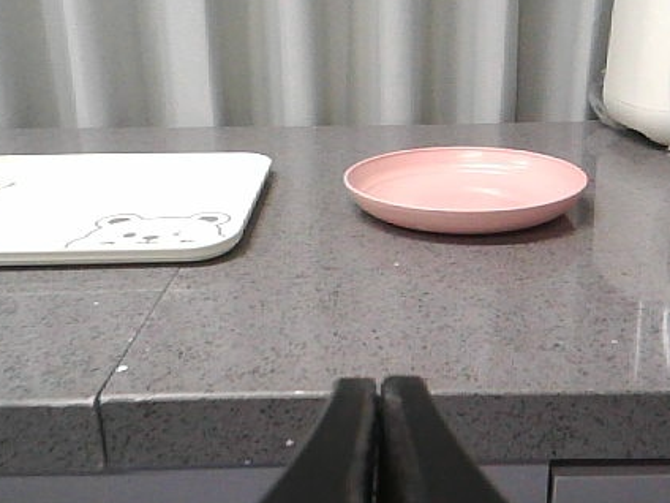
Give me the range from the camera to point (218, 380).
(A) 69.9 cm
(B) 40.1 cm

B

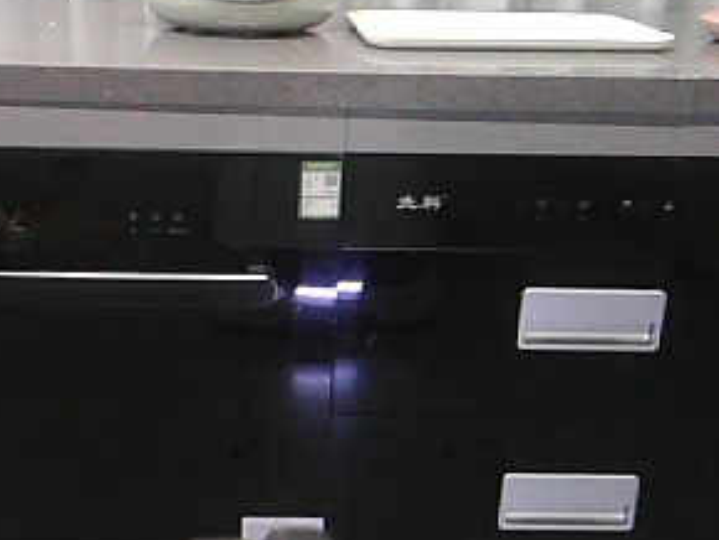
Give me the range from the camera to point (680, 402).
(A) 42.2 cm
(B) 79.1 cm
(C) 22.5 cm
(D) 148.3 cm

D

